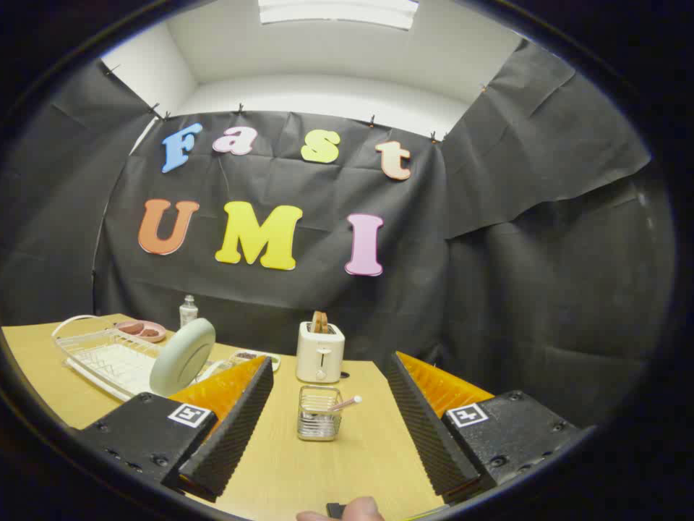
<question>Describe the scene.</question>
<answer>A two-jawed gripper with black and orange fingers reaches over a light table holding a toaster, a dish rack, a pale round plate and a small wire basket. Behind it, a black sheet is hung with colourful letters. A fingertip shows at the bottom edge.</answer>
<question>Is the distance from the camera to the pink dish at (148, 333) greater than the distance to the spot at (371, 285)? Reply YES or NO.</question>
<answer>NO.</answer>
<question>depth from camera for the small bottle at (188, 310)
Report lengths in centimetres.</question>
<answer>57.6 centimetres.</answer>
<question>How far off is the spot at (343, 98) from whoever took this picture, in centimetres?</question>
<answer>118.9 centimetres.</answer>
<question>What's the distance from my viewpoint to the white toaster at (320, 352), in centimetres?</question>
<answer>54.4 centimetres.</answer>
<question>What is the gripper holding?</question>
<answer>Nothing, its jaws are open</answer>
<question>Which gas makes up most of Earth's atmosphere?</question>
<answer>Nitrogen</answer>
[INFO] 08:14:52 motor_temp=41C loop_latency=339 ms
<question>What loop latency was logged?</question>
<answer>339 ms</answer>
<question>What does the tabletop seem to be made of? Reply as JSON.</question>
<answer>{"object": "tabletop", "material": "wood"}</answer>
